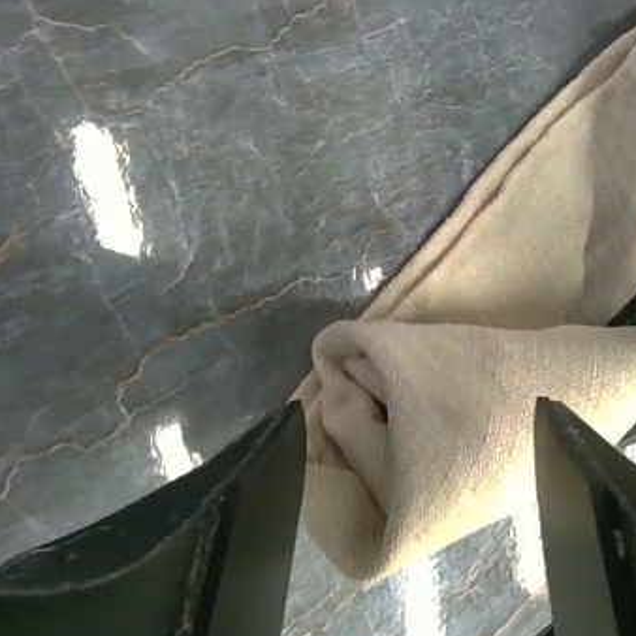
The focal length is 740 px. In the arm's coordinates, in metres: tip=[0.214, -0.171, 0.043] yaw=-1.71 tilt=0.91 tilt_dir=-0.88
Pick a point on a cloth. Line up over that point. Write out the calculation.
Cloth: at (422, 390)
Where the gripper would land: (351, 391)
Error right in the image ≈ 0.011 m
Error up in the image ≈ 0.002 m
Image right, in the arm's axes = (cos(yaw), sin(yaw)) = (cos(-1.71), sin(-1.71)) = (-0.139, -0.990)
Image up, in the arm's axes = (-sin(yaw), cos(yaw)) = (0.990, -0.139)
Move = error right × image right + error up × image up = 0.011 × (-0.139, -0.990) + 0.002 × (0.990, -0.139) = (0.000, -0.011) m
New position = tip + move = (0.214, -0.171) + (0.000, -0.011) = (0.214, -0.182) m
Distance to move = √(0.000² + (-0.011)²) = 0.011 m
Lined up before moving (within 0.02 m)? 0.011 < 0.02, so yes
